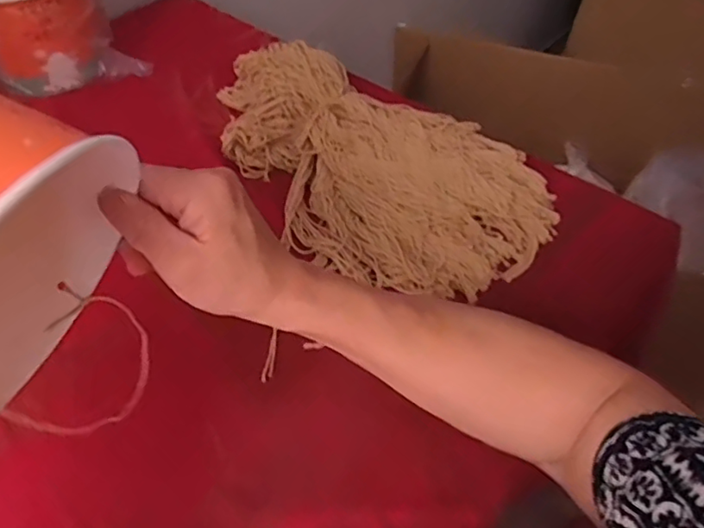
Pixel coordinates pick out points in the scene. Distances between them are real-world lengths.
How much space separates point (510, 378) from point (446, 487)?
102 millimetres

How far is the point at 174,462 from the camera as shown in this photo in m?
0.42

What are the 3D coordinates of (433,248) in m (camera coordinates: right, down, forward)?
(0.072, -0.015, 0.525)

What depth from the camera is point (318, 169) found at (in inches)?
23.89

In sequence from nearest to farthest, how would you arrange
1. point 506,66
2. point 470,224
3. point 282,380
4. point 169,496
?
point 169,496
point 282,380
point 470,224
point 506,66

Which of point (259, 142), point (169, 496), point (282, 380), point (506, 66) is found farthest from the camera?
point (506, 66)

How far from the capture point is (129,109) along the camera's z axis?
0.70 meters

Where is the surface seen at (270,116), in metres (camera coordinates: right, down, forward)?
(-0.088, -0.159, 0.617)

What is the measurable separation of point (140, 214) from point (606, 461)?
28.1 centimetres

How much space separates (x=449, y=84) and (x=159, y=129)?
0.73 m

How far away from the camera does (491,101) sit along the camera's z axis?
4.025ft

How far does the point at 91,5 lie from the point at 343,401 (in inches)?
22.54

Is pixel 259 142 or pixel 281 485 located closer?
pixel 281 485

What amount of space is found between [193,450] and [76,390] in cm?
11.4

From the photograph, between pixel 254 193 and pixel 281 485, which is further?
pixel 254 193

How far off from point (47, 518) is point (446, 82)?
1.08m

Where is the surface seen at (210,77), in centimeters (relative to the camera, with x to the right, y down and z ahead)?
(-18.6, -24.7, 74.7)

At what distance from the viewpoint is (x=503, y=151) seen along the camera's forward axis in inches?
23.34

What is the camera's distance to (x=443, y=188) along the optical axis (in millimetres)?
576

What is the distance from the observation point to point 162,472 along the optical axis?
41.5 centimetres

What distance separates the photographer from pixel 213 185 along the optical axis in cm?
30.1

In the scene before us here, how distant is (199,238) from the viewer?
303 mm
